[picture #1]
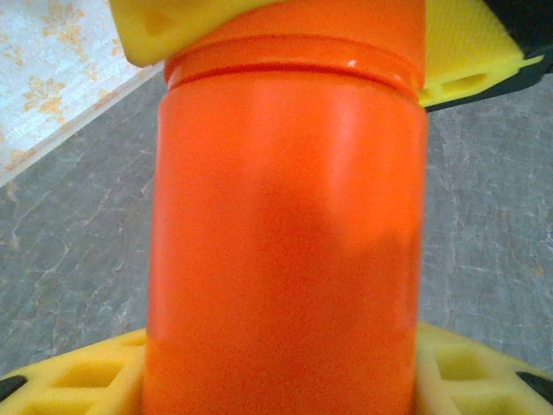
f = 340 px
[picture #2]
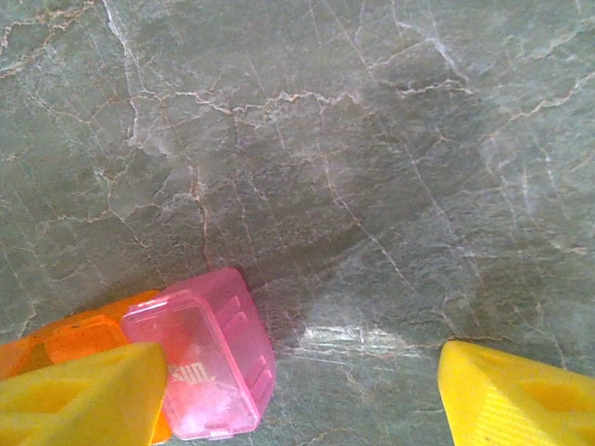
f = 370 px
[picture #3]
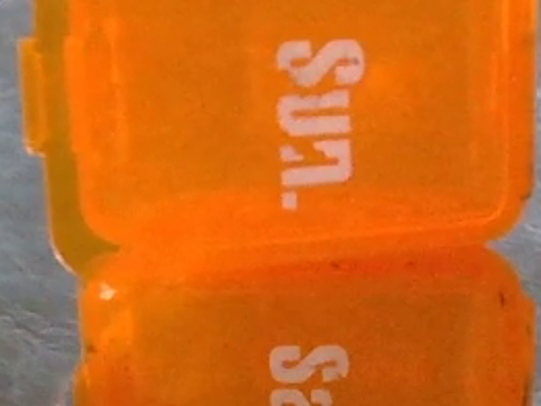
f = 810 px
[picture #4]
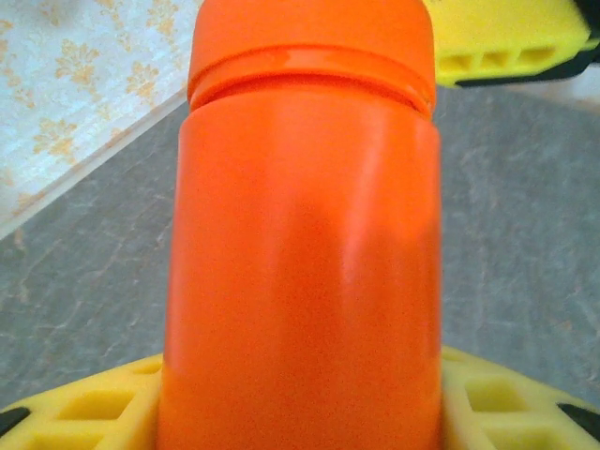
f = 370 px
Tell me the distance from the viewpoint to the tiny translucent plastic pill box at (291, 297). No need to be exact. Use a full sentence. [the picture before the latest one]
The depth at the tiny translucent plastic pill box at (291, 297) is 69 millimeters.
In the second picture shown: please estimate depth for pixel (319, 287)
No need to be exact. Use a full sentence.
The estimated depth of pixel (319, 287) from the camera is 101 millimeters.
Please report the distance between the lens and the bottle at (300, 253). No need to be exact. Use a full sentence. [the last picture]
Relative to the camera, the bottle at (300, 253) sits at a depth of 53 millimeters.
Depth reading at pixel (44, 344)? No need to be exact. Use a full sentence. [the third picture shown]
Relative to the camera, pixel (44, 344) sits at a depth of 274 millimeters.
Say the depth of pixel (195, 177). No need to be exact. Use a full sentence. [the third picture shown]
The image puts pixel (195, 177) at a depth of 70 millimeters.
